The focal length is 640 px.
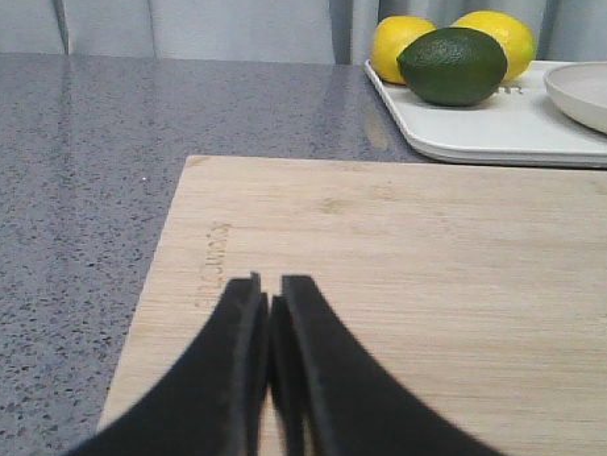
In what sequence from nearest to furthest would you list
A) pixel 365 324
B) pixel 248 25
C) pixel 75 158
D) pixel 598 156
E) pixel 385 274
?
pixel 365 324 < pixel 385 274 < pixel 75 158 < pixel 598 156 < pixel 248 25

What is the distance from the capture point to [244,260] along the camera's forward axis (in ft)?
0.909

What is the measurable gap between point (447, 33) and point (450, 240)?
0.900 ft

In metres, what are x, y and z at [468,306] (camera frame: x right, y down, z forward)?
(0.064, 0.030, 0.259)

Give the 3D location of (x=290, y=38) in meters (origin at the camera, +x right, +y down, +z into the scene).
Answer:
(-0.014, -0.199, 0.667)

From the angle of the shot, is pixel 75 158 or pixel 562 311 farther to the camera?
pixel 75 158

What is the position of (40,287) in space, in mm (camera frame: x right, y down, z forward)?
(-114, 26, 278)

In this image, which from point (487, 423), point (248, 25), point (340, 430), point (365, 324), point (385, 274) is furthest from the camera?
point (248, 25)

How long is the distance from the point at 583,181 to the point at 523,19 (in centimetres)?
36.4

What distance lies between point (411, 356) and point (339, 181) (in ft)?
0.489

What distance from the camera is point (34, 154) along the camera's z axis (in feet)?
1.350

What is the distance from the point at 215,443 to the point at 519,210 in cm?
30.0

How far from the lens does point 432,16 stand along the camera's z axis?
0.691 m

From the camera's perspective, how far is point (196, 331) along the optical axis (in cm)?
23.0

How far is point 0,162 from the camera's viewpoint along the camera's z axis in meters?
0.395

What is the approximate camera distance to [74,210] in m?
0.344

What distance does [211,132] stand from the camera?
1.543ft

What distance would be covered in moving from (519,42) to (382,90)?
5.64 inches

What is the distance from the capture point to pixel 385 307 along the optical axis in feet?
0.829

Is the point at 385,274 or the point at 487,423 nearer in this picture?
the point at 487,423

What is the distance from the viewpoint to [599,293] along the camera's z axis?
0.900ft

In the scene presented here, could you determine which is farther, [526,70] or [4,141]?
[526,70]

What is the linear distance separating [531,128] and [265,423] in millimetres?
410
